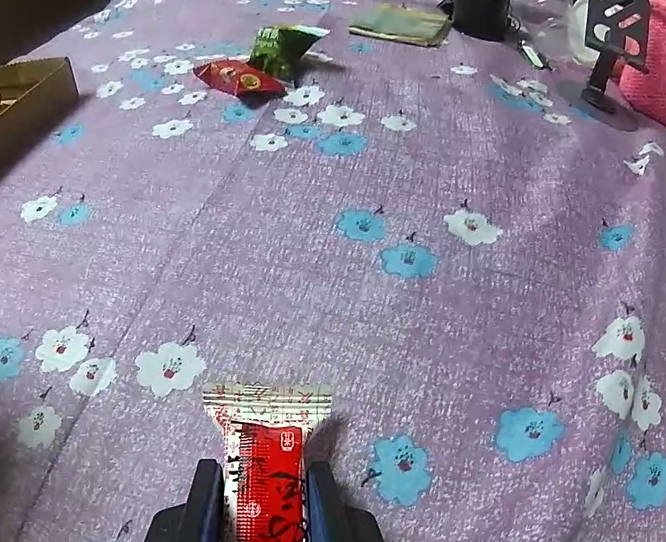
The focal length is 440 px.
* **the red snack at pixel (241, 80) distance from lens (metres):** 0.268
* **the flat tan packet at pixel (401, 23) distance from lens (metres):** 0.386
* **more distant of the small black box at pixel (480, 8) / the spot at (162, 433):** small black box at pixel (480, 8)
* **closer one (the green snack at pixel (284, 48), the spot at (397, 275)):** spot at (397, 275)
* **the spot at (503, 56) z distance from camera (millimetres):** 363
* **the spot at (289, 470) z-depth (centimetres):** 10.2
